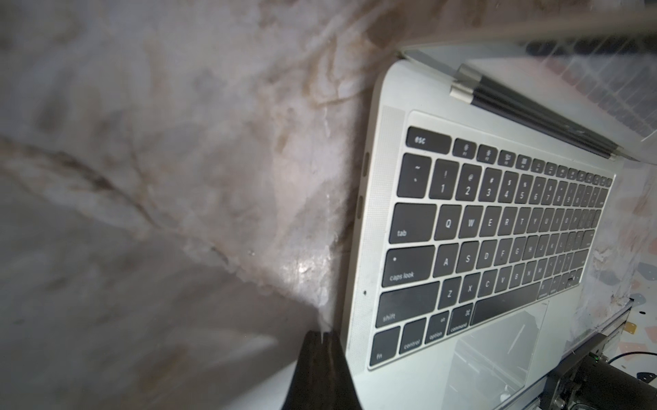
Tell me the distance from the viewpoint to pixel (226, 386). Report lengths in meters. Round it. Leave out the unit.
0.08

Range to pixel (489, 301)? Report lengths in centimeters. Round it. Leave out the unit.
15

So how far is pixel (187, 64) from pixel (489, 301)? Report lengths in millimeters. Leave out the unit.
194

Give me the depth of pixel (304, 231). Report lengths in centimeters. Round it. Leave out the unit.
9

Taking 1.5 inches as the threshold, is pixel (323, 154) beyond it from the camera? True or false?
True

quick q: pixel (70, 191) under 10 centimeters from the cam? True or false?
True

